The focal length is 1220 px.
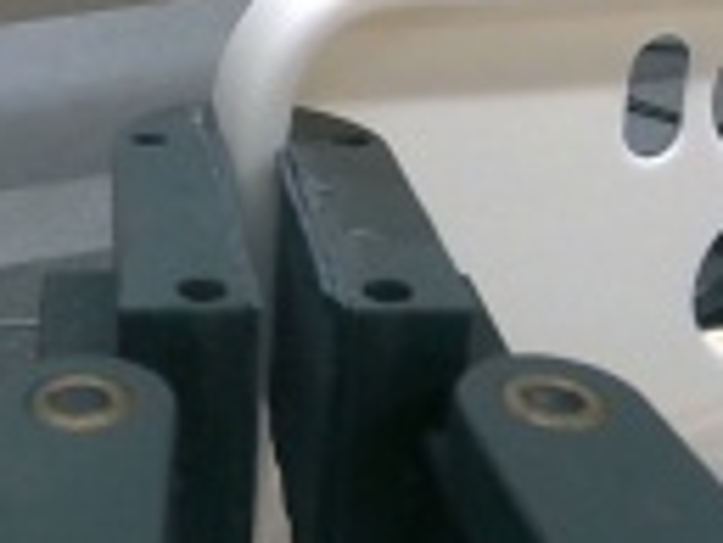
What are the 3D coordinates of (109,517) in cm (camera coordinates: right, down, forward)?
(-1.3, 1.2, 6.1)

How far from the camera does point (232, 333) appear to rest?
7.8 centimetres

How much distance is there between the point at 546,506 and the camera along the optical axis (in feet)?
0.215

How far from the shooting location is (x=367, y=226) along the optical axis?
0.090 metres

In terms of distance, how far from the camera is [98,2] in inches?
60.51

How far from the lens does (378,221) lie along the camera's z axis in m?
0.091

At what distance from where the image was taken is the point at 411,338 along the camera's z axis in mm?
79

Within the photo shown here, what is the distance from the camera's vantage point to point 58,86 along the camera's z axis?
2.085 m

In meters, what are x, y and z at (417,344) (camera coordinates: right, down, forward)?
(0.003, 0.004, 0.079)

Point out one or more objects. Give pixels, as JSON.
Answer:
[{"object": "case", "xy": [641, 265]}]

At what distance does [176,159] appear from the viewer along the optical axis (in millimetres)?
100
